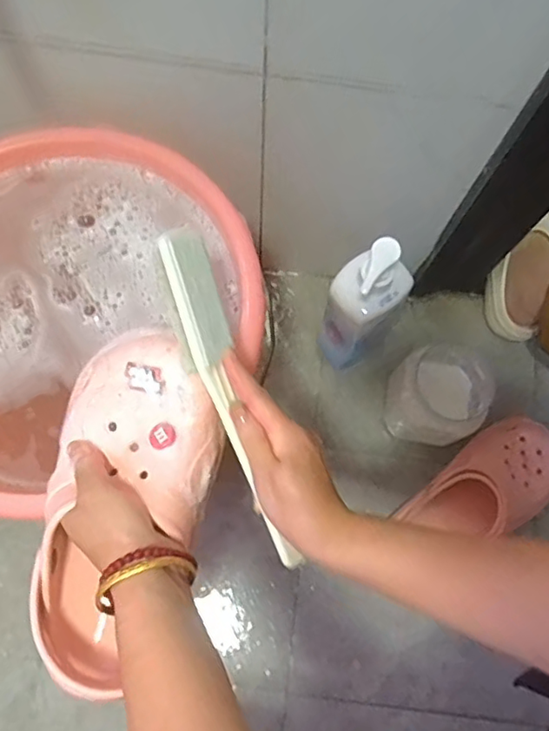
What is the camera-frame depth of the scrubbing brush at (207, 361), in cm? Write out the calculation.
Edge pixels: (176, 229), (282, 564)
Actual span across the view ≈ 25.1 cm
Apparent span = sqrt((282 - 176)^2 + (564 - 229)^2) = 351 px
Focal length ≈ 580 px
Distance from the camera = focal length * actual span / apparent span = 580 * 25.1 / 351 = 41.5 cm
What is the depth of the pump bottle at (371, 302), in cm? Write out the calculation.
Edge pixels: (397, 240), (327, 361)
Actual span across the view ≈ 16.3 cm
Apparent span = sqrt((397 - 327)^2 + (361 - 240)^2) = 140 px
Distance from the camera = focal length * actual span / apparent span = 580 * 16.3 / 140 = 67.5 cm
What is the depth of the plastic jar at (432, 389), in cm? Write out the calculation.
Edge pixels: (384, 395), (494, 395)
Actual span across the view ≈ 13.6 cm
Apparent span = 494 - 384 = 110 px
Distance from the camera = focal length * actual span / apparent span = 580 * 13.6 / 110 = 71.7 cm
